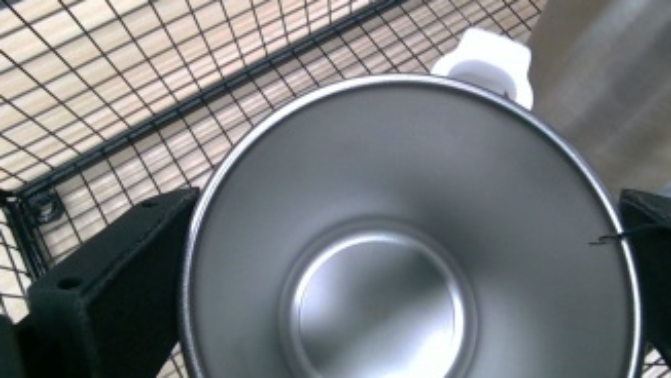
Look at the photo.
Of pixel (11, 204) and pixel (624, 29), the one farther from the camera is pixel (11, 204).
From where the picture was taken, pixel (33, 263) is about 19.9 cm away.
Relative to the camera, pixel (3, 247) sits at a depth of 20.8 cm.
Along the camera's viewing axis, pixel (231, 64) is 23.3 cm out.
